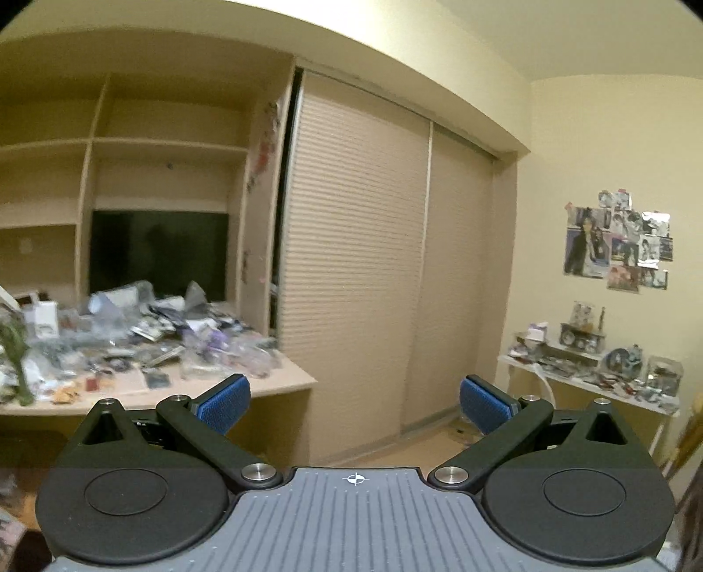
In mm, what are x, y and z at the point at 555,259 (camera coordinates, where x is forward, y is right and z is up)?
(1654, 1173, 242)

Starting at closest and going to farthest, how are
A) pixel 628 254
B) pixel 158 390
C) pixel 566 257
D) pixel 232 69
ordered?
pixel 158 390
pixel 232 69
pixel 628 254
pixel 566 257

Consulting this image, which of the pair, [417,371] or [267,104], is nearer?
[267,104]

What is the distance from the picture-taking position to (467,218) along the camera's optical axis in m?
1.805

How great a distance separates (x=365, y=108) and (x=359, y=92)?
82 mm

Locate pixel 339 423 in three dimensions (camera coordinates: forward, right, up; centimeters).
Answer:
(148.5, -7.9, -58.5)

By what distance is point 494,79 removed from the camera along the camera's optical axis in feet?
4.491

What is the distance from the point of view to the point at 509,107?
1488 mm

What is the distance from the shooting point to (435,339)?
5.907ft

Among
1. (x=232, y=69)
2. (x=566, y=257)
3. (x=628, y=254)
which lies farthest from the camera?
(x=566, y=257)

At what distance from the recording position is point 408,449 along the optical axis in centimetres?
175.7

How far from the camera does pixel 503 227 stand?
1917 millimetres

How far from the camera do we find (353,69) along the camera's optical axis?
1105mm

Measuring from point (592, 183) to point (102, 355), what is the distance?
7.630 feet

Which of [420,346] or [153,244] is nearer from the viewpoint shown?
[153,244]

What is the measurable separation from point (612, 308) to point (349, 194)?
4.877 feet

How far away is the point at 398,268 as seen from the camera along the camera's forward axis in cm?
152.4

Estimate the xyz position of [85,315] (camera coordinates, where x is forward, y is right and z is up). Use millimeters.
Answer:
(919, -1020, -55)

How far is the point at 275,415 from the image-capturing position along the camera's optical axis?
106.3 cm

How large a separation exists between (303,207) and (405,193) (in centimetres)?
54.2

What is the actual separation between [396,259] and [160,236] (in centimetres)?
116.1

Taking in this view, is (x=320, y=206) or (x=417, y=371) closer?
(x=320, y=206)

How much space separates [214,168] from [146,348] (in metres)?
1.084
